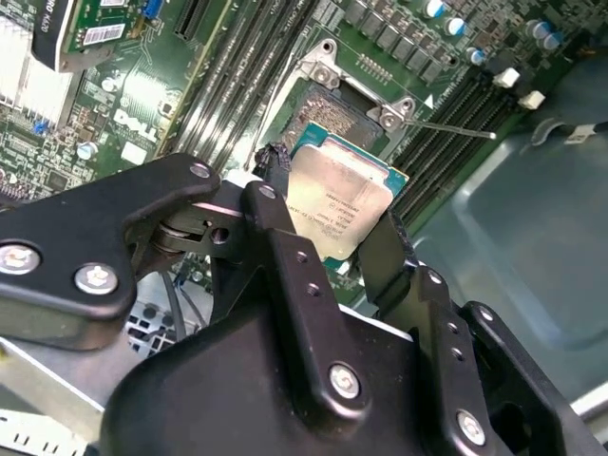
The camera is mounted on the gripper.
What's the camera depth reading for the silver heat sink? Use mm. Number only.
206
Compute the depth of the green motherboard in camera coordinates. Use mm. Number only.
214
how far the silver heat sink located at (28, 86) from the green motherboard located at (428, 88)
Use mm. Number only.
224
